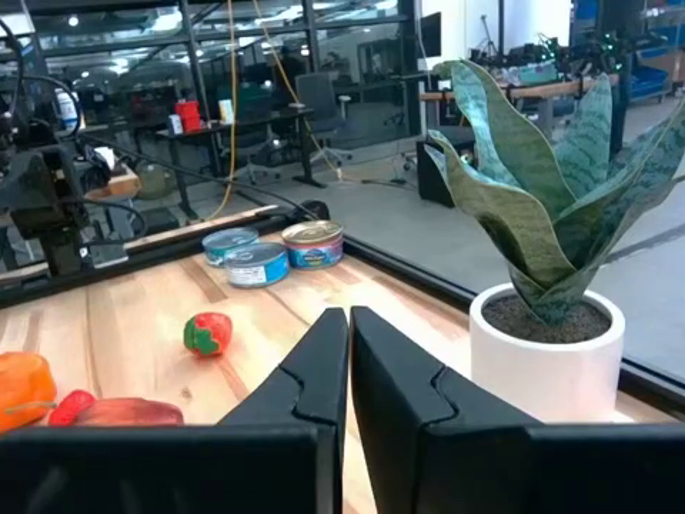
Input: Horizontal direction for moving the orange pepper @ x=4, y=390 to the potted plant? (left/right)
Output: right
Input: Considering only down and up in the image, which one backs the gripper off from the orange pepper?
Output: up
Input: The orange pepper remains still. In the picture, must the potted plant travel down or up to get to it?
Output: down
